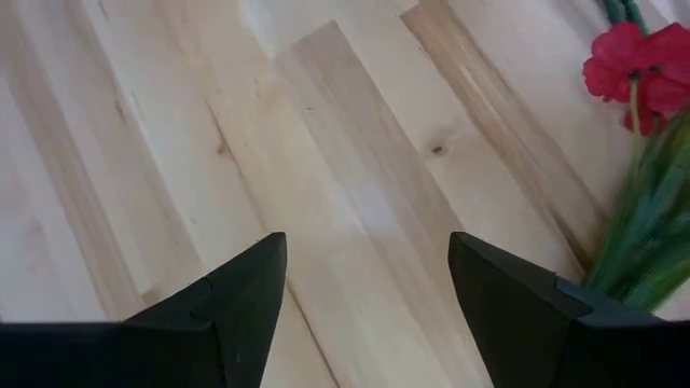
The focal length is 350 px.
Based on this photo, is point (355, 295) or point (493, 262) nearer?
point (493, 262)

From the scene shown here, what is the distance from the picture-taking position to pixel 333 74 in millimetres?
192

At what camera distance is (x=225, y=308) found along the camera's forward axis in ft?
0.20

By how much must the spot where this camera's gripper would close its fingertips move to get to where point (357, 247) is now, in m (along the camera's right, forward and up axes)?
(-0.003, 0.071, -0.011)

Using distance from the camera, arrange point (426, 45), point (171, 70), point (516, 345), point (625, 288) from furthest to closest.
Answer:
point (171, 70)
point (426, 45)
point (625, 288)
point (516, 345)

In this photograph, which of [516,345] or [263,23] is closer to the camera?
[516,345]

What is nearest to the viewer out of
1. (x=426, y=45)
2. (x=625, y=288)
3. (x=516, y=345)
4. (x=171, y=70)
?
(x=516, y=345)

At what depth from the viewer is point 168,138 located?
20.8 cm

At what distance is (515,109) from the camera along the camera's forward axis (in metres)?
0.17

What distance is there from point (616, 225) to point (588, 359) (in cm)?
12.3

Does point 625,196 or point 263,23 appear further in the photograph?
point 263,23

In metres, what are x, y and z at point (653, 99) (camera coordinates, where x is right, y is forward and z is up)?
(0.131, 0.145, 0.038)

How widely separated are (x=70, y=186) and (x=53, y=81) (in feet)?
0.24

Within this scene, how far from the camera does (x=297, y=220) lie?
18.8cm

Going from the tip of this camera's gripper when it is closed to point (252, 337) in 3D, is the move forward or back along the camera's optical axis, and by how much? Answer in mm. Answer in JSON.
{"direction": "back", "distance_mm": 33}

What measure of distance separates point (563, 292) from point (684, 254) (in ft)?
0.40

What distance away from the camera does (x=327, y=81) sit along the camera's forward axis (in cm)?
19.2

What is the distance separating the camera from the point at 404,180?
0.588 ft

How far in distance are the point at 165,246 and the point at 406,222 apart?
138mm

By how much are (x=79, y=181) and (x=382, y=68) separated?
0.20 meters

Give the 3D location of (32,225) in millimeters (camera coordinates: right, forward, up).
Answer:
(-197, 220, -22)

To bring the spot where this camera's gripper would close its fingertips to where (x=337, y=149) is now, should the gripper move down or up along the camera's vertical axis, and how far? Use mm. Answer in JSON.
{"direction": "up", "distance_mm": 41}

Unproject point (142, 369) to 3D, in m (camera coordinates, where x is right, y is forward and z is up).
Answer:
(-0.023, 0.040, -0.021)

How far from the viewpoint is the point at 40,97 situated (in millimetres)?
229

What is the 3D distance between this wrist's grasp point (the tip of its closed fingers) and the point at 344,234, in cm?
7.4

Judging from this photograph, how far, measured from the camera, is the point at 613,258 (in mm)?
148

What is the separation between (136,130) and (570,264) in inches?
9.77
